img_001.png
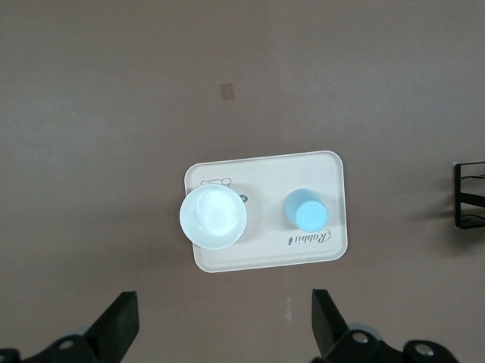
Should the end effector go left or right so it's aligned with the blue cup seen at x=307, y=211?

right

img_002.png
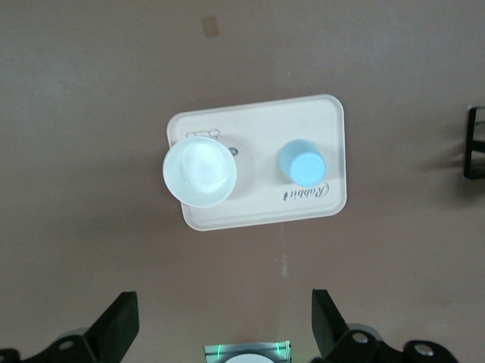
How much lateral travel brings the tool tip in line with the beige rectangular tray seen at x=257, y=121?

3.2 centimetres to the right

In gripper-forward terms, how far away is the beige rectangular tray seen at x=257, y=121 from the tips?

36.1 centimetres

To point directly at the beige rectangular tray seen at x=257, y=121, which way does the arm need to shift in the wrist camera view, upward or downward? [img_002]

up

